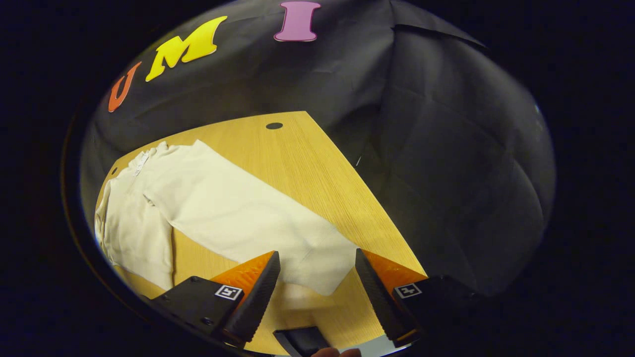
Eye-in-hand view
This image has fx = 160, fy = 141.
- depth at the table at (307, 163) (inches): 13
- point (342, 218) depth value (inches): 9
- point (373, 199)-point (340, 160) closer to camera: point (373, 199)
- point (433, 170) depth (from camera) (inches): 16
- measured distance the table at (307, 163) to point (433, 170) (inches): 16
